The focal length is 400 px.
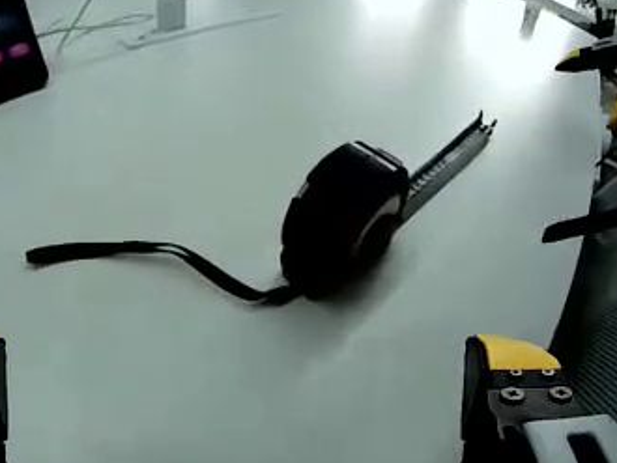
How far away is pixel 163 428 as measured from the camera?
0.176 m

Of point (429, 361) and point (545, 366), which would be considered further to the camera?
point (429, 361)

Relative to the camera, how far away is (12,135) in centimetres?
30.2

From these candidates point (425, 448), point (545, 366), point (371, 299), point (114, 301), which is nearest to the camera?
point (545, 366)

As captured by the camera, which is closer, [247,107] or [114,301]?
[114,301]

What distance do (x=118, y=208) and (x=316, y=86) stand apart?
0.288 m

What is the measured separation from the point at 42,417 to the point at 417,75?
579mm

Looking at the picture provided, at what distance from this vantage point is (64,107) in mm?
347

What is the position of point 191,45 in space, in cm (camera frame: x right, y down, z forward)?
(-16.1, -26.0, 49.3)

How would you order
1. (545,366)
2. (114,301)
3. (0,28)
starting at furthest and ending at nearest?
1. (0,28)
2. (114,301)
3. (545,366)

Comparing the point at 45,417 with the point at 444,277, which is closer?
the point at 45,417

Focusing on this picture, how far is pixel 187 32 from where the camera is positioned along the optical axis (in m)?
0.520

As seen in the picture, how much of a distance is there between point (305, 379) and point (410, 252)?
5.15 inches

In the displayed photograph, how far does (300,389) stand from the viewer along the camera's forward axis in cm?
20.7

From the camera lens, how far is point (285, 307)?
0.241 metres

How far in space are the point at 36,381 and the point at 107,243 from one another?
0.346ft

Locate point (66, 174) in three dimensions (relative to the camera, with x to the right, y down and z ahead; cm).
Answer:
(-20.1, -4.2, 28.3)

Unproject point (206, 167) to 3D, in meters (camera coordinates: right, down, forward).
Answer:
(-0.086, -0.054, 0.322)

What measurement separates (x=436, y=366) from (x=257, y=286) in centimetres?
12.7

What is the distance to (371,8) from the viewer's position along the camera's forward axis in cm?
76.9

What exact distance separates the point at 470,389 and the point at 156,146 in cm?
31.2

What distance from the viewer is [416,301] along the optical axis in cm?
26.6

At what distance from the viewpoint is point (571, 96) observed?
0.624 metres
